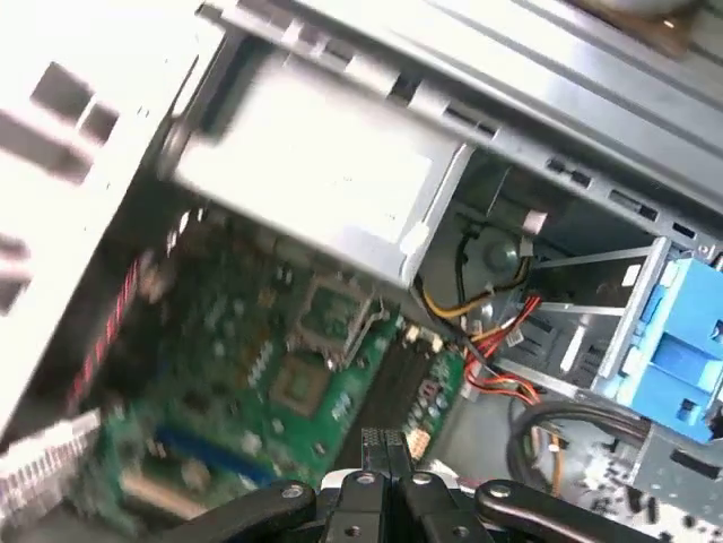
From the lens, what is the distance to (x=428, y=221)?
0.22 meters

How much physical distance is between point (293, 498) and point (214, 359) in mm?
276

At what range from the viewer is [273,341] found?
35.9 centimetres

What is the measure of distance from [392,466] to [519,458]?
0.25 m

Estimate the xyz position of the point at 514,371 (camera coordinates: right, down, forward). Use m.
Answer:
(0.107, 0.066, 0.311)

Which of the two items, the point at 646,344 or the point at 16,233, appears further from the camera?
the point at 16,233

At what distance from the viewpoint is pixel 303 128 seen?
22.1 centimetres

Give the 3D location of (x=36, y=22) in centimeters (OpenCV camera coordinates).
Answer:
(-26.9, -21.2, 36.7)

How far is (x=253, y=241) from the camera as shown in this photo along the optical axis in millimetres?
358

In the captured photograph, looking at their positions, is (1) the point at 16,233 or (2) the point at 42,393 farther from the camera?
(1) the point at 16,233

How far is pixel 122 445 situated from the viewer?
0.35m

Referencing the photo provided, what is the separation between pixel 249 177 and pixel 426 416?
24.4 cm

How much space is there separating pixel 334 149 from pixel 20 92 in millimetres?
267

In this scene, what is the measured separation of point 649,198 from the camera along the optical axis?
22.2 centimetres

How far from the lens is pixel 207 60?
0.21 metres

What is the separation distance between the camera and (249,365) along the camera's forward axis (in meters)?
0.36

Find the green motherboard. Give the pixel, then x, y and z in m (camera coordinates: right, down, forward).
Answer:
[284,386], at (-0.062, 0.087, 0.359)

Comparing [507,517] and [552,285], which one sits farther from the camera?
[552,285]
